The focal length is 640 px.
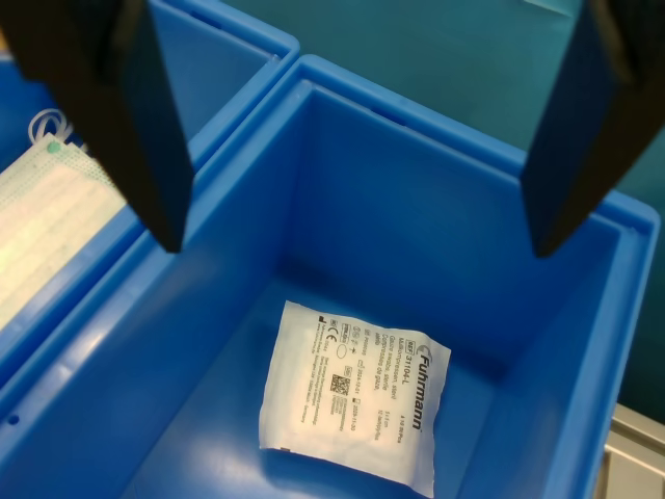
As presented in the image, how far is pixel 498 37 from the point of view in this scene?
1.080ft

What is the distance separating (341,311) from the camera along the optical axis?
344 millimetres

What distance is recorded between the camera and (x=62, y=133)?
0.355 m

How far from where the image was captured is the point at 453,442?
0.308 meters

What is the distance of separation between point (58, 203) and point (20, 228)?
0.023 m

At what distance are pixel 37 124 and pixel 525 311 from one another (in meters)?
0.268

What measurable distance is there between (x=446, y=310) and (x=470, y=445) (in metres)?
0.065

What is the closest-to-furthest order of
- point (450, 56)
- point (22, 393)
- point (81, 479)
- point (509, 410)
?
point (22, 393) < point (81, 479) < point (509, 410) < point (450, 56)

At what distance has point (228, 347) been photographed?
0.317m

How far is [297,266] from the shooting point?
34.9 cm

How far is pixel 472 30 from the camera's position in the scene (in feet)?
1.089

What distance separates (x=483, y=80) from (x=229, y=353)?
197 mm

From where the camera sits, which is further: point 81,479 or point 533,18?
point 533,18

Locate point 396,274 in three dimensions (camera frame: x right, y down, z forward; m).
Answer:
(0.030, 0.013, 0.317)

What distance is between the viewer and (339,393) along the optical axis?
0.920ft

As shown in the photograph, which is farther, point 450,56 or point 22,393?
point 450,56

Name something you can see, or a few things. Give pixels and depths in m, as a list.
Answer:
- cotton packet (353, 393): 0.281 m

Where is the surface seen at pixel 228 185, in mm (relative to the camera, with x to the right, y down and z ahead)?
(-37, -22, 224)
